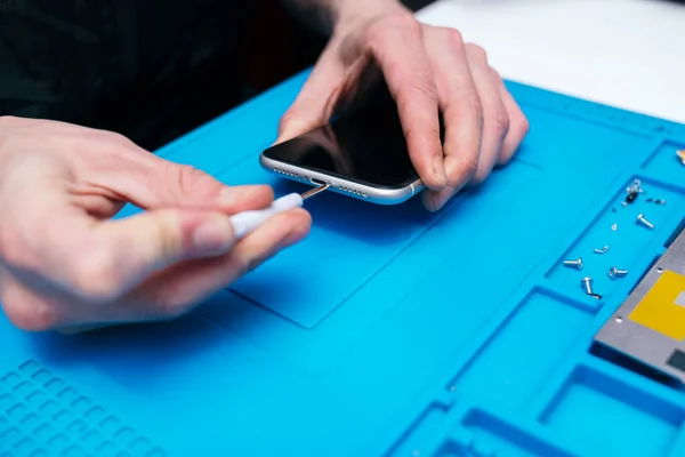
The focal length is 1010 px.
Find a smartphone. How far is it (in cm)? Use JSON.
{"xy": [353, 155], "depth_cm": 45.2}
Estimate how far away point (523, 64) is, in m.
0.59
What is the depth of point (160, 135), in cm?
61.0
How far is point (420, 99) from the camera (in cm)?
46.2
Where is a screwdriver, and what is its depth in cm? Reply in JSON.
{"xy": [273, 209], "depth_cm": 38.9}
